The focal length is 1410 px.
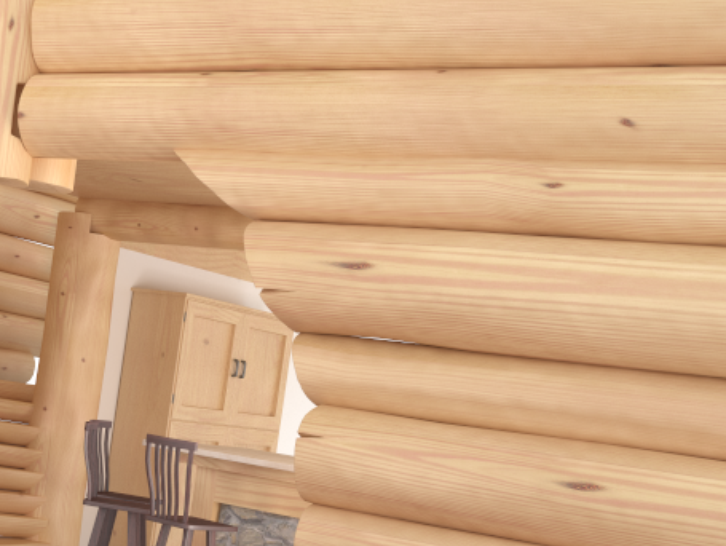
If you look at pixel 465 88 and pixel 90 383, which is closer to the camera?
pixel 465 88

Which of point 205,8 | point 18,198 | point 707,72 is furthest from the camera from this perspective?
point 18,198

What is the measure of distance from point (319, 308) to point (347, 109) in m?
0.91

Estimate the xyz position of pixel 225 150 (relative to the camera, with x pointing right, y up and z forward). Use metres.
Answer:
(-0.67, 0.59, 6.95)

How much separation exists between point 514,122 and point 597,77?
38cm

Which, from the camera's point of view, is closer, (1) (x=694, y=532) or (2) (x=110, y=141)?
(1) (x=694, y=532)

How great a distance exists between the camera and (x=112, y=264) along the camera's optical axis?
11583mm

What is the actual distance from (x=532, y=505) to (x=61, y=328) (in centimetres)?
645

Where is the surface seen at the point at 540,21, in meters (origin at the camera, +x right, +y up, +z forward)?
(0.73, 1.05, 6.17)

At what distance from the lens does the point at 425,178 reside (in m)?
6.33

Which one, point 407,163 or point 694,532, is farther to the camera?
point 407,163

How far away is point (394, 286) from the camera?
245 inches

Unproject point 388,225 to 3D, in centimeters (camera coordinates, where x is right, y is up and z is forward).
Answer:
(11, 21, 653)

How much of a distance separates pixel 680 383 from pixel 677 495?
0.47 metres

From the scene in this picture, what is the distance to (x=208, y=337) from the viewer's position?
1231 cm

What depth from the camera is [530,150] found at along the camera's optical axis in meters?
6.16

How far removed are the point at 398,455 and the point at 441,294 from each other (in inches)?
28.2

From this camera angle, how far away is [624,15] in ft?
19.7

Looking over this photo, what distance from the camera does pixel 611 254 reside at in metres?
5.87

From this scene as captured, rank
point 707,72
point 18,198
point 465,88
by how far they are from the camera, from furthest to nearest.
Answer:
1. point 18,198
2. point 465,88
3. point 707,72

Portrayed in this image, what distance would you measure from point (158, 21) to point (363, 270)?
5.98 ft

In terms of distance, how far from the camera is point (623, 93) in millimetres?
5938

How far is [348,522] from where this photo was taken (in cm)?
625
